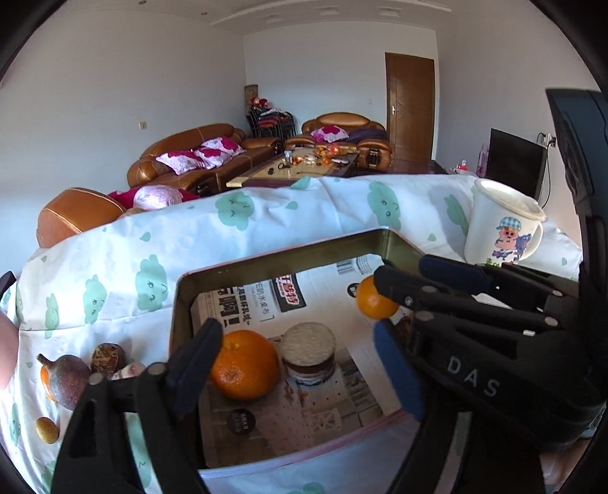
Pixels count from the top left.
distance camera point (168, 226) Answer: 233 millimeters
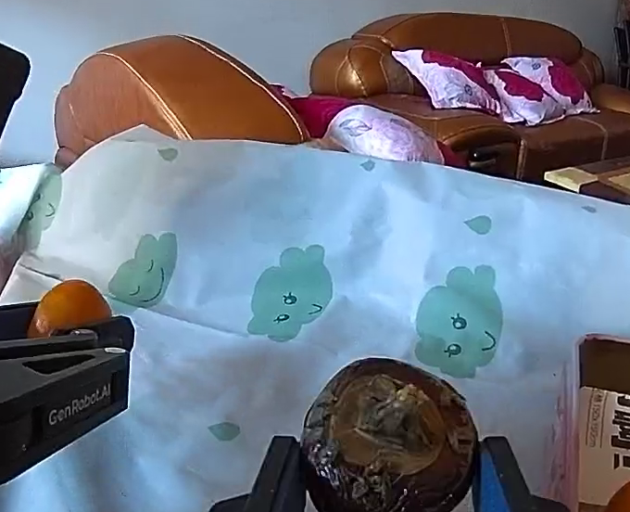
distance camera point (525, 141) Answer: 2225 millimeters
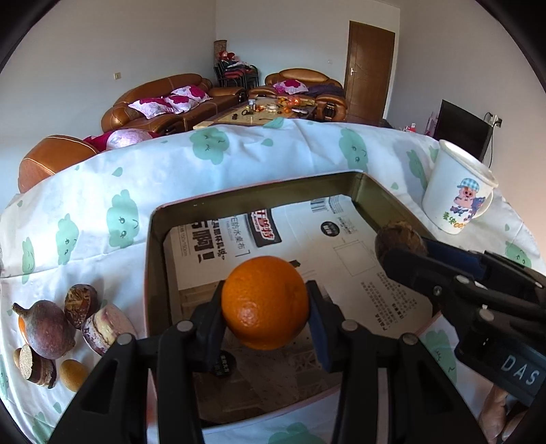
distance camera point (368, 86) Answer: 2975 millimeters
